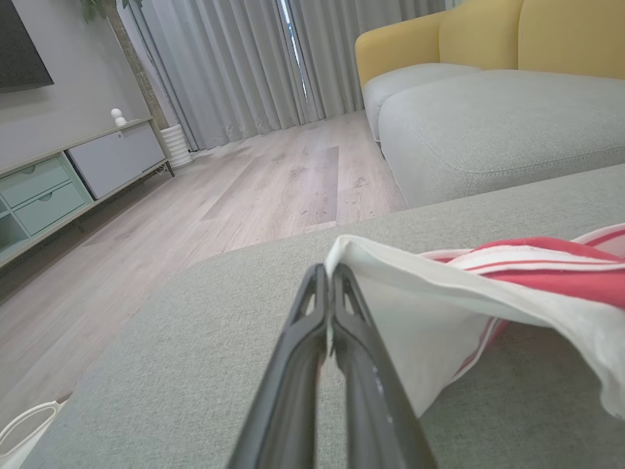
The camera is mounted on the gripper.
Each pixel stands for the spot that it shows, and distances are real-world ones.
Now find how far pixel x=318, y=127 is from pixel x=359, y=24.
105 centimeters
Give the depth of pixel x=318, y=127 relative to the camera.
316 centimeters
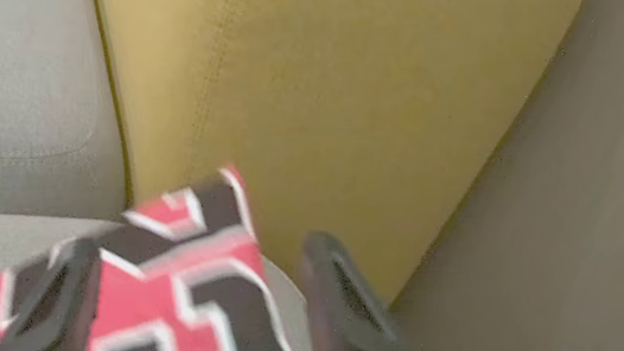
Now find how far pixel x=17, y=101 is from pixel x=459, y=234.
44 centimeters
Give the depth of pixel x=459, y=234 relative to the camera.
61 centimeters
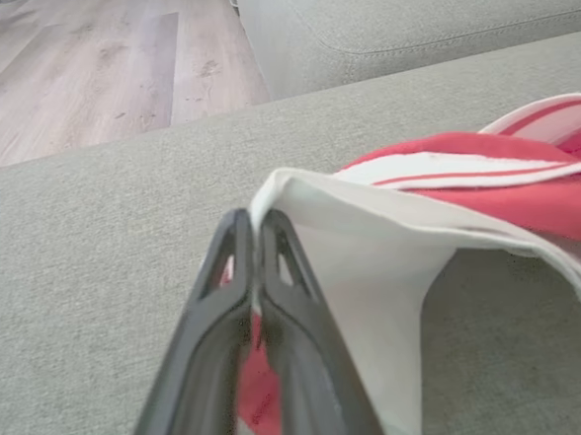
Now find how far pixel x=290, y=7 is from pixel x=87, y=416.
67 centimeters
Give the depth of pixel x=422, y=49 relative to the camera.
52 centimeters
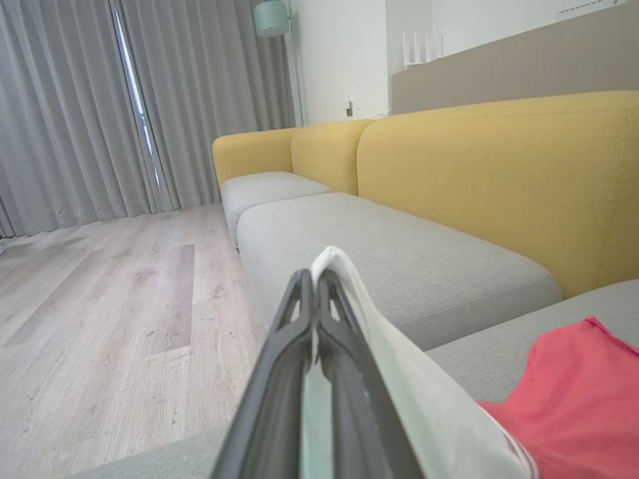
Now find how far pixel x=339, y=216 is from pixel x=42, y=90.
321 centimeters
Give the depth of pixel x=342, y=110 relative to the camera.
236 centimeters
